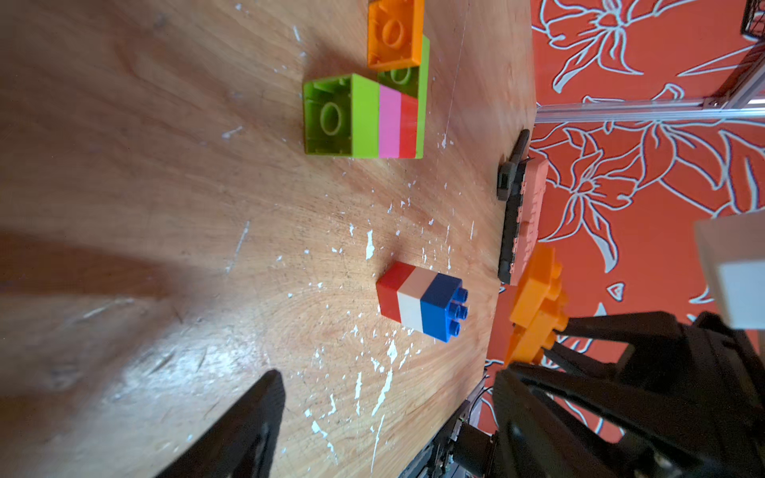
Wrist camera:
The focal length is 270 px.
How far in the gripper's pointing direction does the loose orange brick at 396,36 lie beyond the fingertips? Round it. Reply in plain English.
In the gripper's forward direction, the gap from the tips to the loose orange brick at 396,36 measures 12 centimeters.
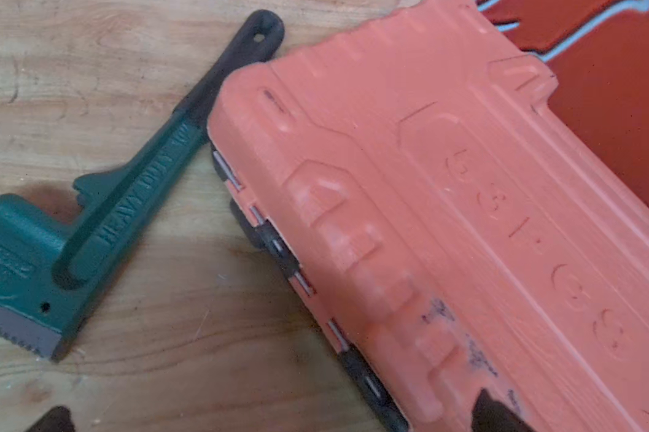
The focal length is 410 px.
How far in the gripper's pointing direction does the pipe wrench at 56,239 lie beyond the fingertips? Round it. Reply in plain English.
In the gripper's forward direction, the gap from the tips to the pipe wrench at 56,239 measures 8 centimeters.
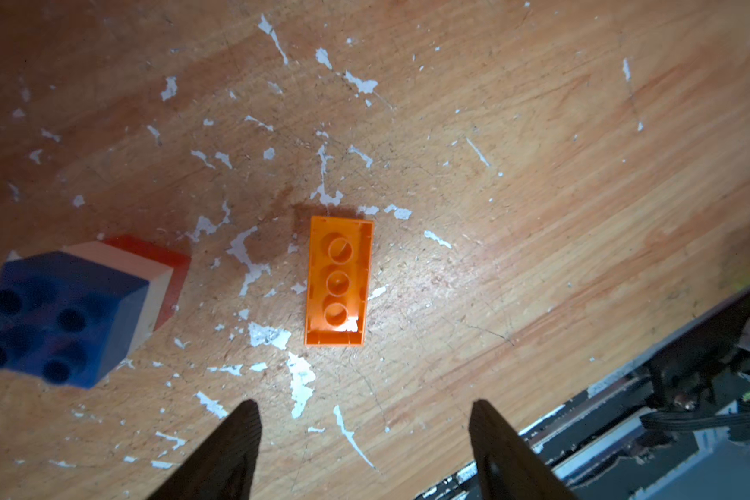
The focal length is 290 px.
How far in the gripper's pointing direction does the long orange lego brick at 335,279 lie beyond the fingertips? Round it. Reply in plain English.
In the gripper's forward direction, the gap from the tips to the long orange lego brick at 335,279 measures 7 centimeters.
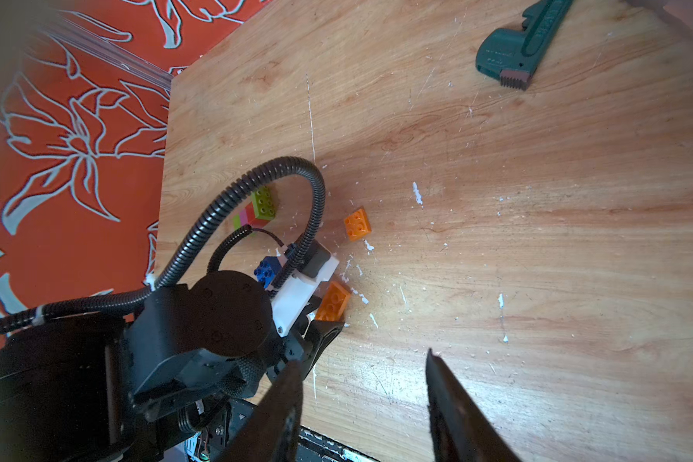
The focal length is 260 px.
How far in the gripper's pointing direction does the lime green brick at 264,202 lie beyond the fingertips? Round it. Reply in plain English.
In the gripper's forward direction, the gap from the tips to the lime green brick at 264,202 measures 35 centimeters.
